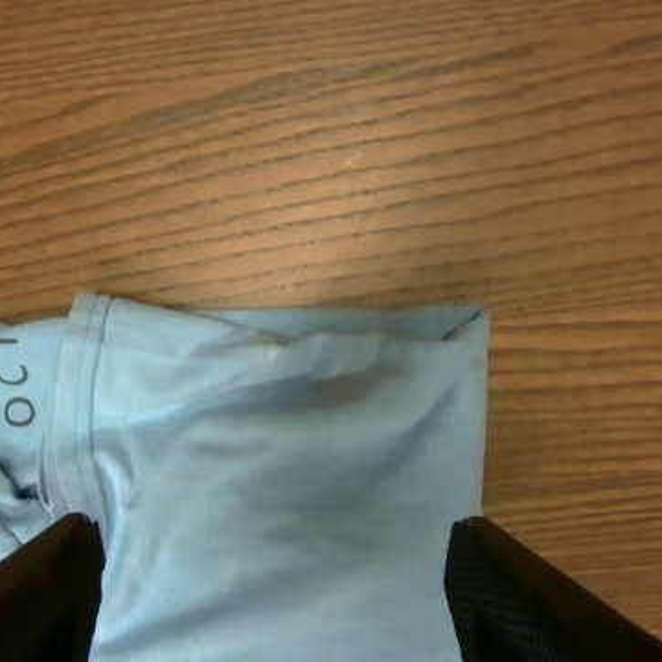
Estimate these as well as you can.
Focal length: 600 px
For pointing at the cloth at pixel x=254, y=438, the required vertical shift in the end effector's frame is down.
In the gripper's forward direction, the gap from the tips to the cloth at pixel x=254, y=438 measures 16 centimetres.
